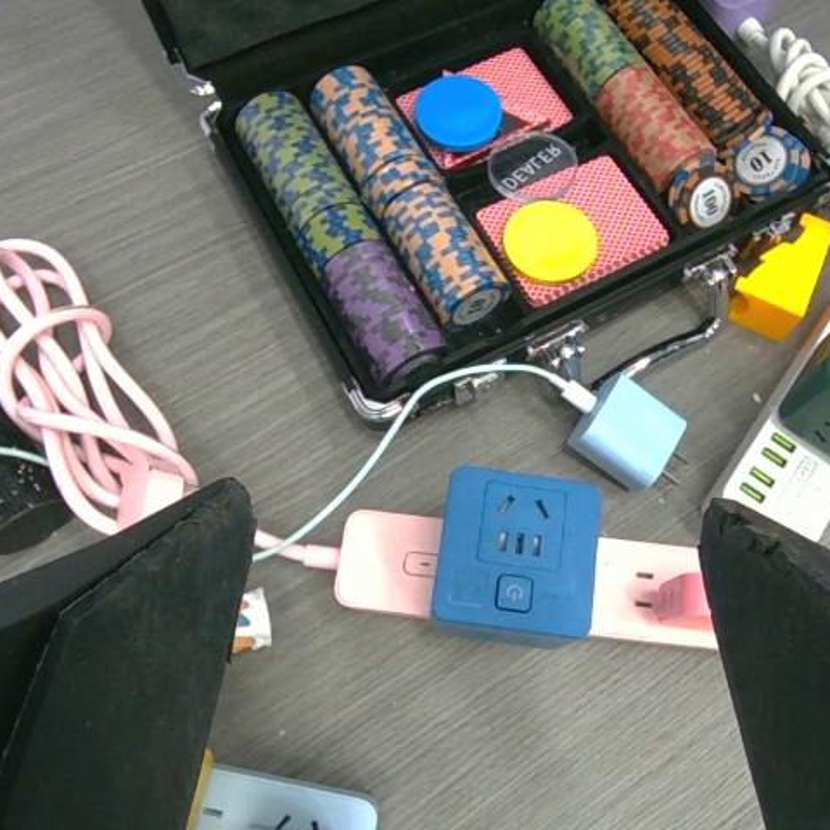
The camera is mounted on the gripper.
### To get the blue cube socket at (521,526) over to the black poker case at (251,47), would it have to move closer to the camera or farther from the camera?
farther

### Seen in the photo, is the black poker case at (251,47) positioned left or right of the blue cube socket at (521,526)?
left

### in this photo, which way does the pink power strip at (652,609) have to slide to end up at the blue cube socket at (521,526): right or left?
left

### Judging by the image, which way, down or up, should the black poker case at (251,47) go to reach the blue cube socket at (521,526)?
down

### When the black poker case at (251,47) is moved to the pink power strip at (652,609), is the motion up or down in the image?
down

